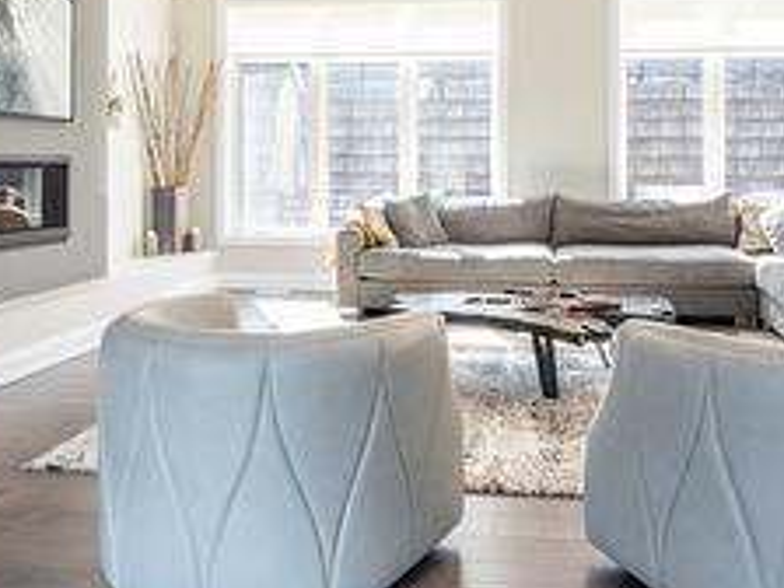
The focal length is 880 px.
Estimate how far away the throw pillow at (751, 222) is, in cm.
568.6
